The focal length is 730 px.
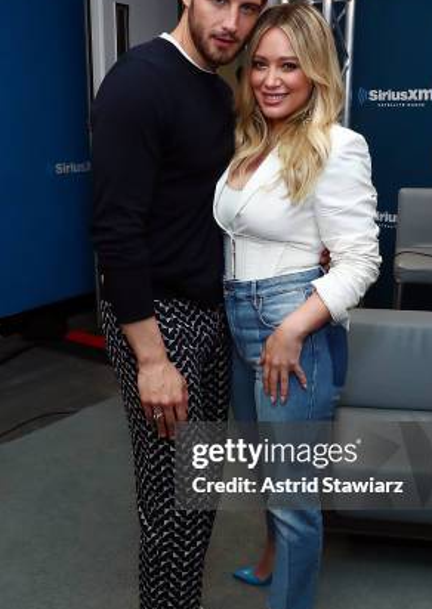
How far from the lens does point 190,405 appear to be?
4.64ft

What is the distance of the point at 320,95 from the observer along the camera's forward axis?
1.39m

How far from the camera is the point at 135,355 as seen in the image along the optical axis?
1.36m

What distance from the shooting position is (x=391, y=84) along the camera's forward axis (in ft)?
15.1

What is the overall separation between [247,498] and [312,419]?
3.81 ft

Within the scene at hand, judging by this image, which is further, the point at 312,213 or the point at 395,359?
the point at 395,359

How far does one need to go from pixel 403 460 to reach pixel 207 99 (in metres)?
1.15

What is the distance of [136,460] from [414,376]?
118 centimetres

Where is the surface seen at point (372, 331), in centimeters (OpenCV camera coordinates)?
(50, 9, 235)

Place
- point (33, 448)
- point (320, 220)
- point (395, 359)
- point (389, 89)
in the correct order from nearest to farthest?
point (320, 220), point (395, 359), point (33, 448), point (389, 89)

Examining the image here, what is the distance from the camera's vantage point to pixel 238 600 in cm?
198

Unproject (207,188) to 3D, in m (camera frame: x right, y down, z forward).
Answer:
(-0.02, -0.22, 1.38)

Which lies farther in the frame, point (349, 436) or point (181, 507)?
point (349, 436)

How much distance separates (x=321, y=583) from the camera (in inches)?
81.2

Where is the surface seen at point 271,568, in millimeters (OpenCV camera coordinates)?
(156, 744, 2044)

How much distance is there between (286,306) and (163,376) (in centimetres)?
28

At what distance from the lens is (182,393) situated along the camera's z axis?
4.42 ft

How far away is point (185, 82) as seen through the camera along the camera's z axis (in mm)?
1288

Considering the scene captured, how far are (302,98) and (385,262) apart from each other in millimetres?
3585

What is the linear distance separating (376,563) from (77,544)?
0.91 metres

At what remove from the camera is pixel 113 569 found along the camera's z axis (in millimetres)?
2130

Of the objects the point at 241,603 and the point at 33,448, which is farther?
the point at 33,448

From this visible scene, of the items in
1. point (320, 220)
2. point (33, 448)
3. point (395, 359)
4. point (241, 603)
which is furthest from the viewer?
point (33, 448)
